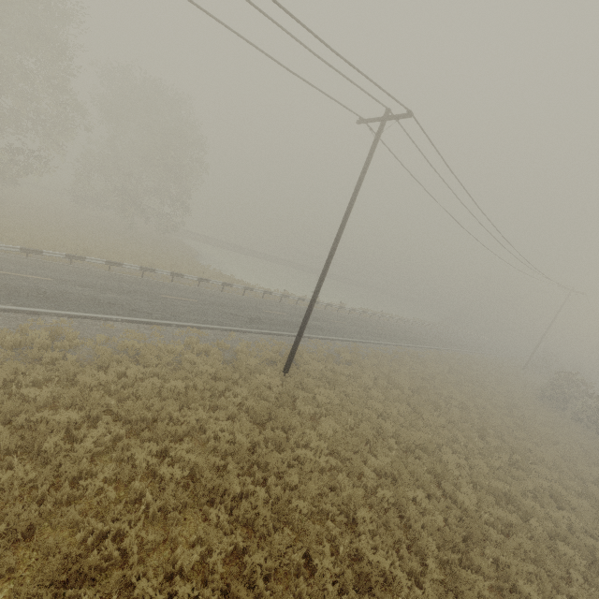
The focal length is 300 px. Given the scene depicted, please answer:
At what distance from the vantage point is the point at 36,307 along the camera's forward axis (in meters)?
12.1

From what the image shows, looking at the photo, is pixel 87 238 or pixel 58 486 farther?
pixel 87 238

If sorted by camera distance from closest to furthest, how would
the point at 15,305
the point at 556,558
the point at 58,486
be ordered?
the point at 58,486, the point at 556,558, the point at 15,305

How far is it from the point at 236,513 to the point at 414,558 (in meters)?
4.50

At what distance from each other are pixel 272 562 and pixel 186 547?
6.03ft

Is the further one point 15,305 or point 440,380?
point 440,380

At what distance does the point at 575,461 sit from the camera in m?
16.4

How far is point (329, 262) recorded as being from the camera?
1321cm

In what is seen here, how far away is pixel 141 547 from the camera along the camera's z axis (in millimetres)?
5805

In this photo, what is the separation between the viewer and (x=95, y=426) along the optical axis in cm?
811

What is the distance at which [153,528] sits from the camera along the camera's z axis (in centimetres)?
602

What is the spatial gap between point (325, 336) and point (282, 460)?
1386 cm

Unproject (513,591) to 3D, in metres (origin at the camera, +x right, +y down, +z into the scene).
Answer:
(5.58, 7.60, 7.81)

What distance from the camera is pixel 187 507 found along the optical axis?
680 centimetres

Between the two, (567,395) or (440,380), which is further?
(567,395)

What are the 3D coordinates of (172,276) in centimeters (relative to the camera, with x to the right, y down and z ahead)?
(-934, -169, 2206)

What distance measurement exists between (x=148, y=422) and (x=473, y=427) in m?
16.6

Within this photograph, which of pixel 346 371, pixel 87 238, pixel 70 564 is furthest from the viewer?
pixel 87 238

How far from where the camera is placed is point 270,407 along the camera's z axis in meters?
11.3

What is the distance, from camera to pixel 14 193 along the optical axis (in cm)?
3228
